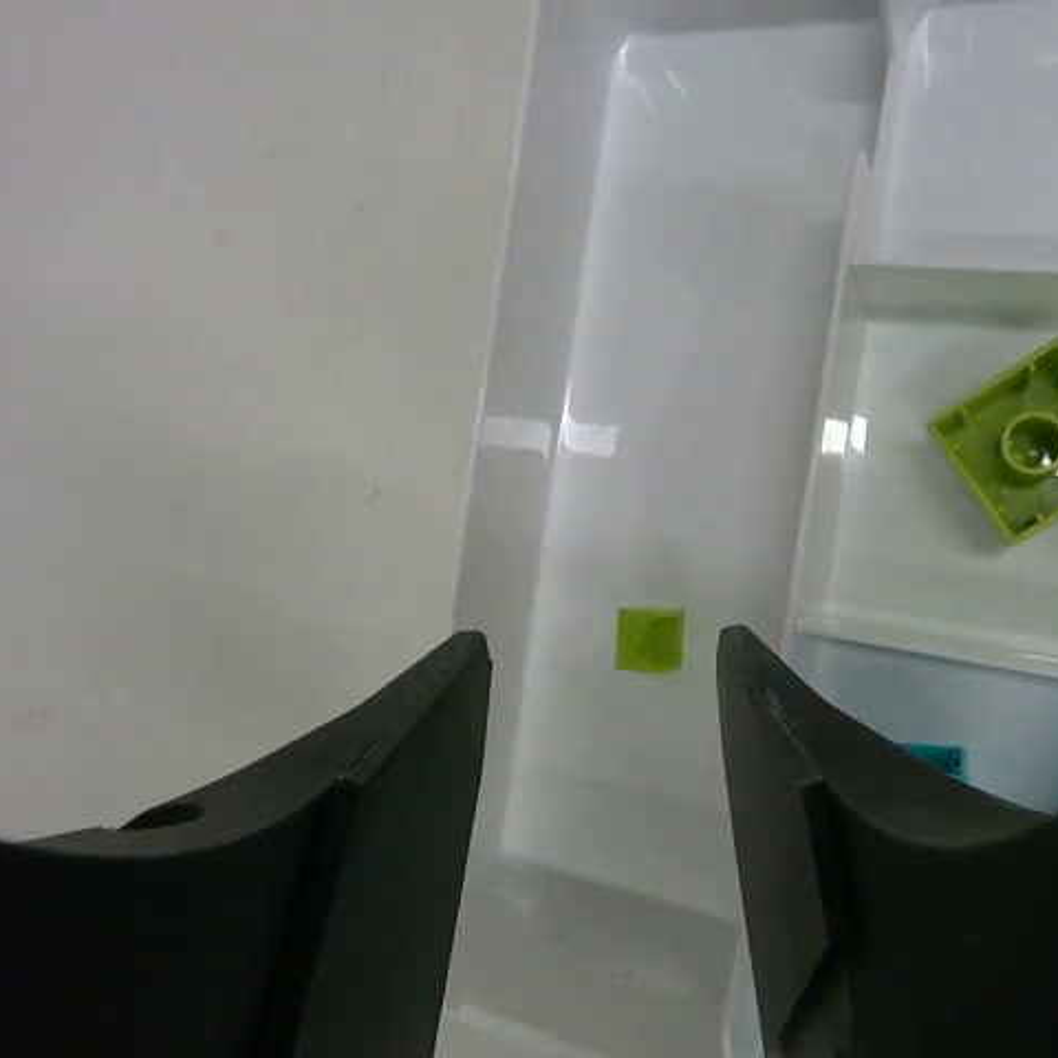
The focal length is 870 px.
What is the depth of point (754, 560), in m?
0.225
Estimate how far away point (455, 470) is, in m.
0.263
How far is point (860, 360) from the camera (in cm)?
21.5
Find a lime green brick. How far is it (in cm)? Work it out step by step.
Location: (651, 633)
Endpoints: (618, 641), (682, 641)
Apparent span = 682 - 618 = 64 px
Actual span ≈ 1.7 cm
Distance from the camera = focal length × actual span / apparent span = 870 × 1.7 / 64 = 23.1 cm
